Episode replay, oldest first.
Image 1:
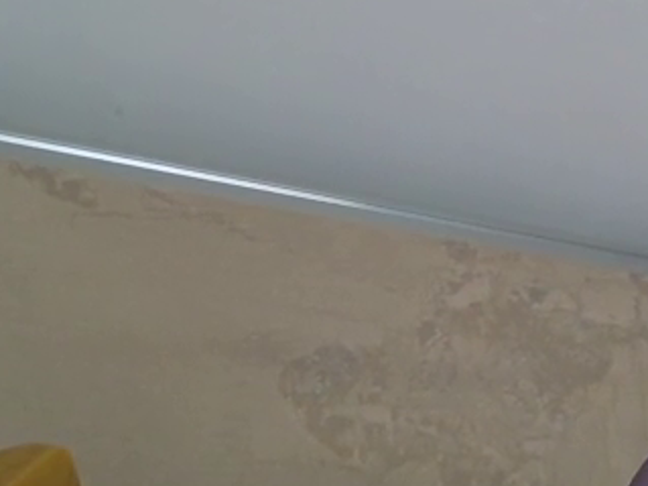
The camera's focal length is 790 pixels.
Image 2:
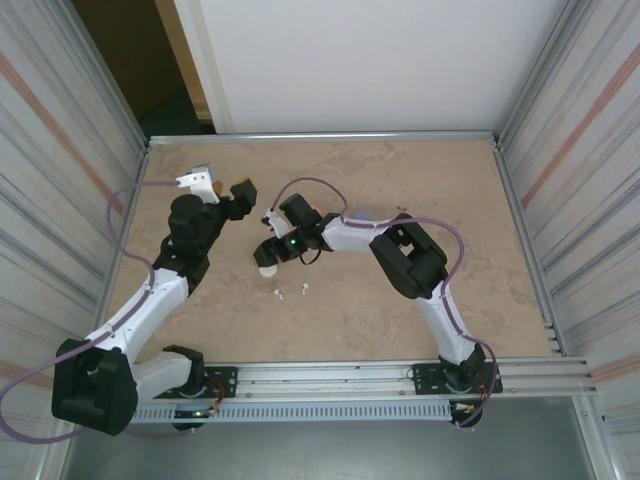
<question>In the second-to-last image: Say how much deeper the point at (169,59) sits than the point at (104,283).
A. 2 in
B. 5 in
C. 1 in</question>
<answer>B.</answer>
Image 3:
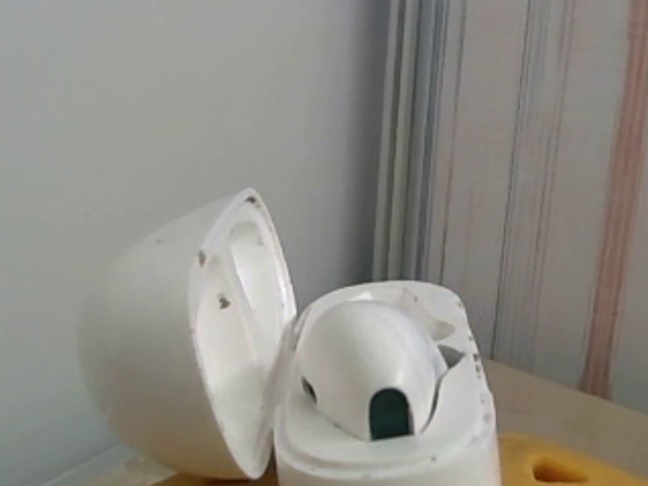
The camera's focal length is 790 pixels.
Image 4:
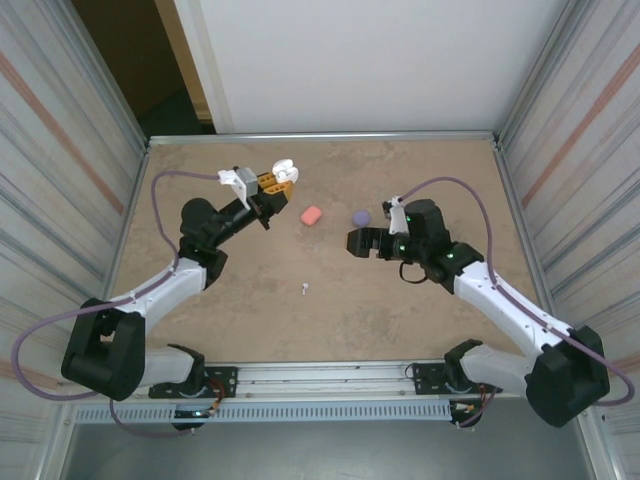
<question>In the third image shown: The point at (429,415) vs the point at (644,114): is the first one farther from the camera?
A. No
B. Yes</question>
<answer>A.</answer>
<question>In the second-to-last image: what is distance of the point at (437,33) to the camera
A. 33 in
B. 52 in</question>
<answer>A.</answer>
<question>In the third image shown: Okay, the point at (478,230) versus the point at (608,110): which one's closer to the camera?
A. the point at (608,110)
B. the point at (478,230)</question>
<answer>A.</answer>
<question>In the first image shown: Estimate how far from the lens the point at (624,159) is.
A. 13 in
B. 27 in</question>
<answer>B.</answer>
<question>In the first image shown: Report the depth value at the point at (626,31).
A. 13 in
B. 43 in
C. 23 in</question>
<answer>C.</answer>
